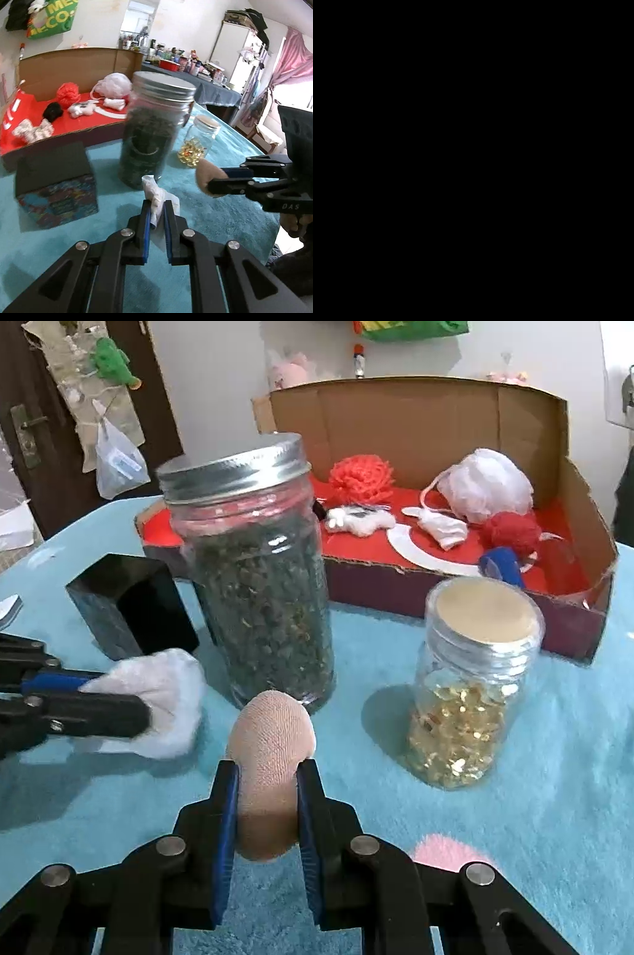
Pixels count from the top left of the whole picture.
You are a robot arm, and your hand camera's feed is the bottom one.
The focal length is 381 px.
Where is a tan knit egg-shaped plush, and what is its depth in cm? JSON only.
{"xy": [273, 750], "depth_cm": 11.2}
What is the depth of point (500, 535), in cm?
23.4
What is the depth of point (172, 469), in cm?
11.5
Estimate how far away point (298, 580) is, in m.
0.14
